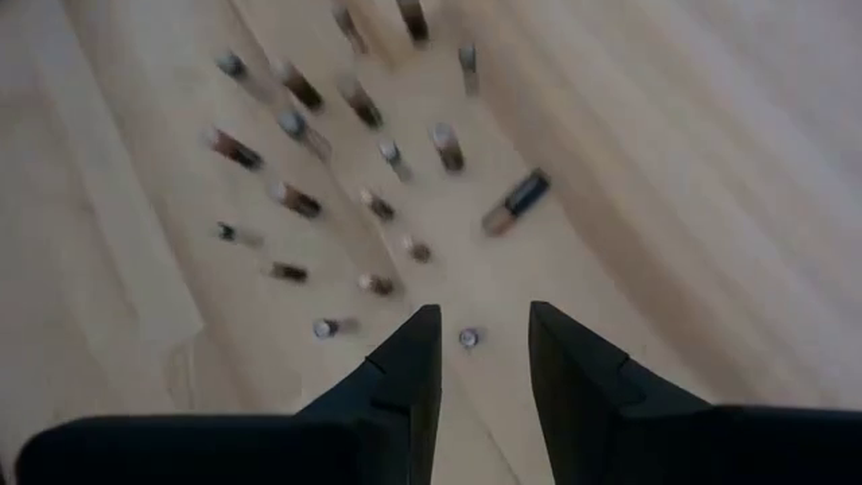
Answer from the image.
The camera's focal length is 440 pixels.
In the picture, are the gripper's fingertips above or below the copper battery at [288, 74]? below
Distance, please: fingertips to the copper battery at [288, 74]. 23.6 cm
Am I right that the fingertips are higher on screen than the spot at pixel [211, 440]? yes
